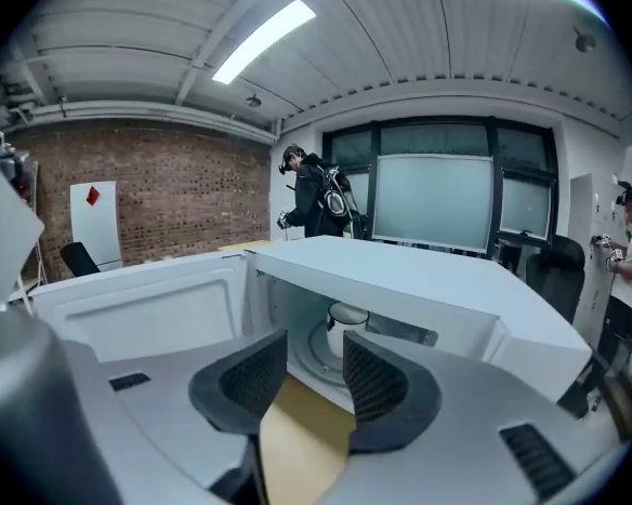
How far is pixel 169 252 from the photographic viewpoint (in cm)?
196.6

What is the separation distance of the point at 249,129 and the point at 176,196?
5.131 ft

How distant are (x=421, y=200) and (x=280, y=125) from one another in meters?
2.76

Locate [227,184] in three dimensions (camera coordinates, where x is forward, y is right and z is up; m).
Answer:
(2.486, -1.511, 1.167)

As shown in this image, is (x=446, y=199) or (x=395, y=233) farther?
(x=395, y=233)

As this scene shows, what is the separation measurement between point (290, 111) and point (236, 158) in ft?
4.12

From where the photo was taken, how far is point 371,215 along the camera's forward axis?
2.48m

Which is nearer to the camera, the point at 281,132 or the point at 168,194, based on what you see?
the point at 168,194

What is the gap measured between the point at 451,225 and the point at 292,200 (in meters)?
2.60

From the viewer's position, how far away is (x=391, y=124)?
2.00 meters

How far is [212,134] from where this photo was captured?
2.05 meters

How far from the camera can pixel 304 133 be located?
8.239 ft

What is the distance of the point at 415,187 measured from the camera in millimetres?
2059

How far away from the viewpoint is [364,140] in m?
2.34

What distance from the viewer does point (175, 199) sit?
190.3 cm

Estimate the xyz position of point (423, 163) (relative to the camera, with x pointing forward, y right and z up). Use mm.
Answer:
(1913, 1525, 1240)
